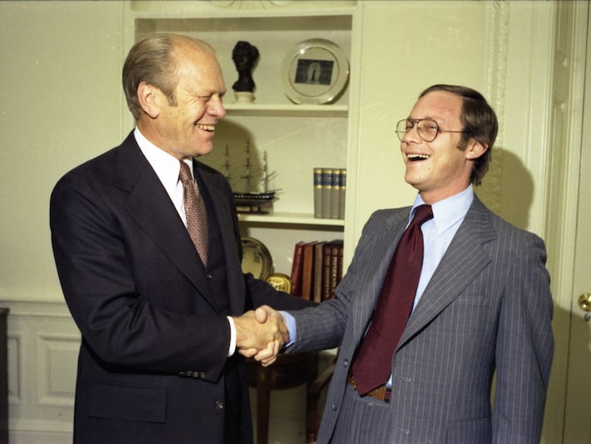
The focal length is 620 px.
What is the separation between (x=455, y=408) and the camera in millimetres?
1542

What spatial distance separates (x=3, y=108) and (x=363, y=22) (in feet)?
5.82

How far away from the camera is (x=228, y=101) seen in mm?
3237

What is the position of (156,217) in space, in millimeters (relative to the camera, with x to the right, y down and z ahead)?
(-387, -12, 1732)

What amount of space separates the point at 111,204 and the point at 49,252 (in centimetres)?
155

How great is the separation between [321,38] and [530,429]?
7.27 ft

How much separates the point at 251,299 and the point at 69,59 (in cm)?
158

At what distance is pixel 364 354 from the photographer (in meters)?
1.69

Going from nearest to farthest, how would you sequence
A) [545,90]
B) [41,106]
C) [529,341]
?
[529,341] → [545,90] → [41,106]

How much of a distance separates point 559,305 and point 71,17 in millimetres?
2640

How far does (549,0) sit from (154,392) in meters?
2.11

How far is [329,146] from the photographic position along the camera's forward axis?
3.22 m

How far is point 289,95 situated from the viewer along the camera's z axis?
312cm

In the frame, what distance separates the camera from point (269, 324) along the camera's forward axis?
191 centimetres

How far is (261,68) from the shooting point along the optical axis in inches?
128

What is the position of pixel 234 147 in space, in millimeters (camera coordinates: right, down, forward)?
(-324, -394, 3276)

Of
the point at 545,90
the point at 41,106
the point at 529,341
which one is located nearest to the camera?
the point at 529,341

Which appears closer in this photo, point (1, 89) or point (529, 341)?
point (529, 341)

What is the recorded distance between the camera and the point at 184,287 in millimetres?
1766

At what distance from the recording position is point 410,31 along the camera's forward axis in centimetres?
270

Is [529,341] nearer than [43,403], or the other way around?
[529,341]

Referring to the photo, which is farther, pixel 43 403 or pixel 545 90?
pixel 43 403

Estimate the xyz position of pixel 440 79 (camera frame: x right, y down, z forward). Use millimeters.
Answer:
(629, -616, 2684)
